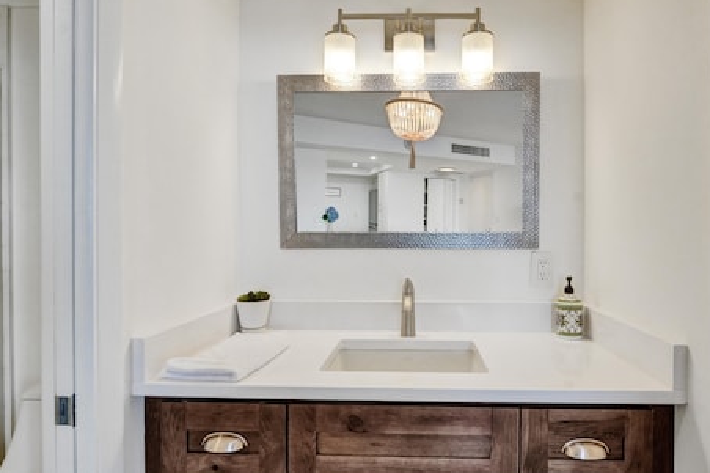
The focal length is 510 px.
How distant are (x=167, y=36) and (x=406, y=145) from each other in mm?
901

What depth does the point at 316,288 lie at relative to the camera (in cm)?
199

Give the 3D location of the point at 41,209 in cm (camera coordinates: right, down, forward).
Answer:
(-71, -6, 119)

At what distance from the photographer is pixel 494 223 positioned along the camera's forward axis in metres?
1.92

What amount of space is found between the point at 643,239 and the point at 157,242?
4.38ft

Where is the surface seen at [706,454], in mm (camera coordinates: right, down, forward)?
(763, 475, 1057)

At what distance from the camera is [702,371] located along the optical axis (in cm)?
108

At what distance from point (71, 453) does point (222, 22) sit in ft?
4.71

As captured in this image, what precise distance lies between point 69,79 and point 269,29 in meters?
0.99

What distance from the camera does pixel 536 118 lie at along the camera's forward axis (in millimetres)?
1897

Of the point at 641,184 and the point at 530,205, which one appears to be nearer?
the point at 641,184

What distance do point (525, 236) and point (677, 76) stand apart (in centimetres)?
81

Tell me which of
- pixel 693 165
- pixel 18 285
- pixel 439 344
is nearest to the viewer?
pixel 693 165

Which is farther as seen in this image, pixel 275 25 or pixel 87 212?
pixel 275 25

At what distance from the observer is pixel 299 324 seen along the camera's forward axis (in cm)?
196

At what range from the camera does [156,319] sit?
1.37 meters

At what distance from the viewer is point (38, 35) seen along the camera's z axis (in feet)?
4.16

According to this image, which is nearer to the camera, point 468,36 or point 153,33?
point 153,33

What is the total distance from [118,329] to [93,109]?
507 mm

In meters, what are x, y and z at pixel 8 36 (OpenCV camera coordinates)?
(-0.88, -0.51, 1.34)

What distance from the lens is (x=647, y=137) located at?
1354mm

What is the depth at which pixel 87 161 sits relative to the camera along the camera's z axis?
119 centimetres

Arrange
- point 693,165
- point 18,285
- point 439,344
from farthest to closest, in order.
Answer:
point 439,344 > point 18,285 > point 693,165
